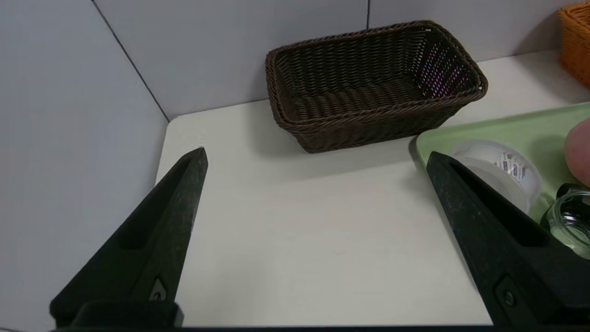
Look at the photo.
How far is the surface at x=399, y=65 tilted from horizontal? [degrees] 86
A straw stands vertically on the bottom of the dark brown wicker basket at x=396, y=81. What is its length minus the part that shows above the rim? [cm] 9.5
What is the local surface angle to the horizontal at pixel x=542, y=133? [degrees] 1
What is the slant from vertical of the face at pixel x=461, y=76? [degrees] 15
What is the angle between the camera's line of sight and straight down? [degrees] 39
